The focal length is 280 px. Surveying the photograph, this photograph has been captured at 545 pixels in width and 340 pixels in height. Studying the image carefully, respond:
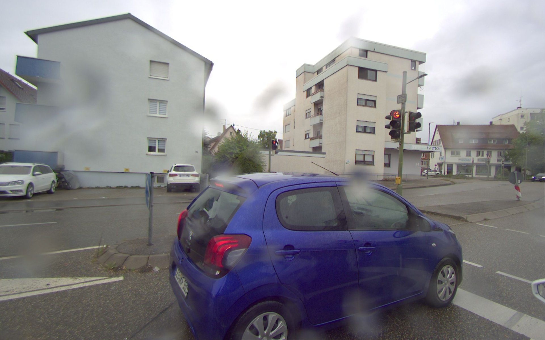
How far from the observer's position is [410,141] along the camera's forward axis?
32.7m

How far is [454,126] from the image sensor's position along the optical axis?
71.3m

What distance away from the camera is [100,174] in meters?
18.8

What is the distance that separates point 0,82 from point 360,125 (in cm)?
3793

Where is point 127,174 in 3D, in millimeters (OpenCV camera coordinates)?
(-10160, 169, 19357)

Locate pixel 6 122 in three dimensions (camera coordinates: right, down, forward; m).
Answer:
(-28.44, -5.07, 29.60)

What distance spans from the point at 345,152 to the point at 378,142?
4.44 m

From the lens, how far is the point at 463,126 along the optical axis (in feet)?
233

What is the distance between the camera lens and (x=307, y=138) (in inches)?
1477

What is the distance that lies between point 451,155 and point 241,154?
223 ft

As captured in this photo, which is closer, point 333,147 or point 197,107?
point 197,107

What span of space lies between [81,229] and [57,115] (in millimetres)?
7095

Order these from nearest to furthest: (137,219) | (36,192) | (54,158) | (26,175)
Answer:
(26,175) < (36,192) < (54,158) < (137,219)

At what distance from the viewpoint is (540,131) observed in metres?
55.1

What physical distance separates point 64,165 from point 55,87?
188 inches

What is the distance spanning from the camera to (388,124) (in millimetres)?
8142

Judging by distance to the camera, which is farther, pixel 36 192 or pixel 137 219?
pixel 137 219

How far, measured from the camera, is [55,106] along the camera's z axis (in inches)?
666

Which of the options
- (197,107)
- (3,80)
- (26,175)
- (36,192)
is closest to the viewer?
(26,175)

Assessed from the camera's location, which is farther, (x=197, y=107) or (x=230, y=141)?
(x=197, y=107)

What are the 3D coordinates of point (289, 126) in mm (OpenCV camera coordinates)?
(2661, -7714, 48745)

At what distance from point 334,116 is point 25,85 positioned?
40.9 m

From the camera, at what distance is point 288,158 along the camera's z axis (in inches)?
795
